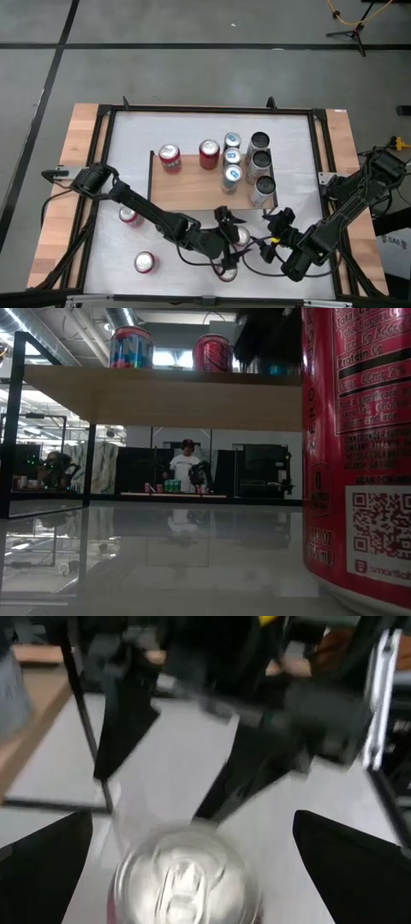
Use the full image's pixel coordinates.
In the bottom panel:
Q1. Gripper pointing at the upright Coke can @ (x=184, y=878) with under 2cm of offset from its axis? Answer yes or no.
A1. No.

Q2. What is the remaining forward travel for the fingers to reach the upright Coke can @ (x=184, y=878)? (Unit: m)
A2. 0.007m.

